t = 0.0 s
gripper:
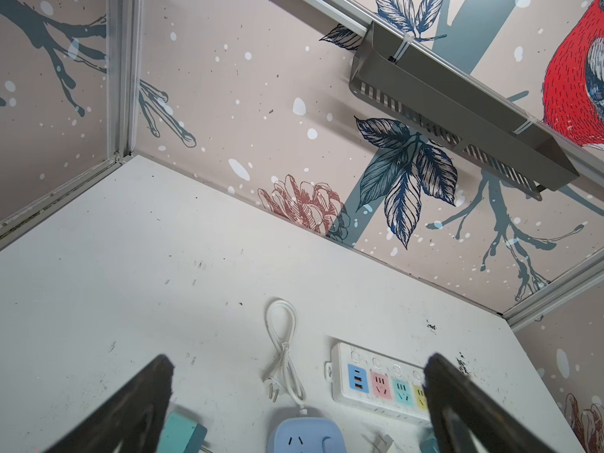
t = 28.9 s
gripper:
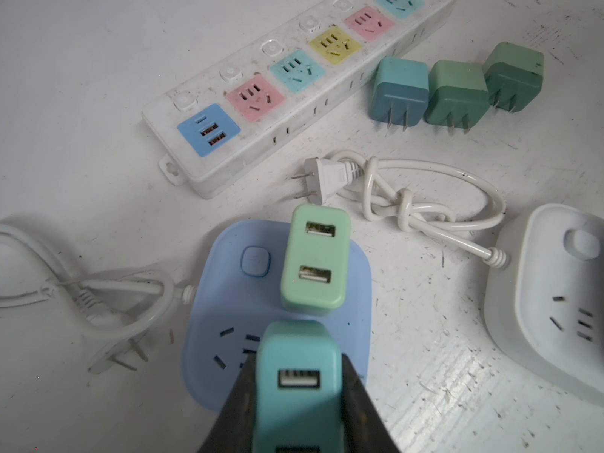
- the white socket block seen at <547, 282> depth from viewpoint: 0.15 m
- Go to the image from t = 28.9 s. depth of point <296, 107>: 0.19 m
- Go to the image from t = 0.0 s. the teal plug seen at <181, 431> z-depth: 0.27 m
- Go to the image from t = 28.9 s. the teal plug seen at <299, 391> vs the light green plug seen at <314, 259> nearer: the teal plug
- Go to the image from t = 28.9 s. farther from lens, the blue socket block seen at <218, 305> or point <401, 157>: point <401, 157>
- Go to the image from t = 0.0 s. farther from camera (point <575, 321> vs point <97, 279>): point <575, 321>
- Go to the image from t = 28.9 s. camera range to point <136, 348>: 0.16 m
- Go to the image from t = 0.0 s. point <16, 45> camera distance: 0.32 m
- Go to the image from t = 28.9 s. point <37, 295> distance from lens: 0.17 m
